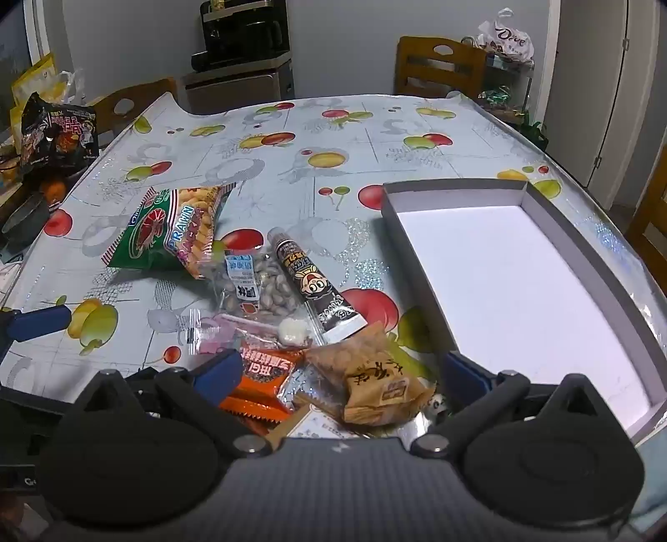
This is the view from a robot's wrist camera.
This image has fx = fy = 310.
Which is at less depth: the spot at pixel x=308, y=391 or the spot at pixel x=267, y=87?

The spot at pixel x=308, y=391.

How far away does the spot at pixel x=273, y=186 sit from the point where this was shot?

About 40 cm.

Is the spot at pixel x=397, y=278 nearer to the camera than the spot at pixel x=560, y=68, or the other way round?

The spot at pixel x=397, y=278.

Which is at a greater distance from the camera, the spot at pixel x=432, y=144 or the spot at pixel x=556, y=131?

The spot at pixel x=556, y=131.

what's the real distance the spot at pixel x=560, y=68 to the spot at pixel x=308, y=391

About 306 cm.

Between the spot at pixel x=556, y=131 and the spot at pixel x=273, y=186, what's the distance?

About 287 cm.

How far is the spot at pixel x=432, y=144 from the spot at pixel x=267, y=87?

About 86 cm.

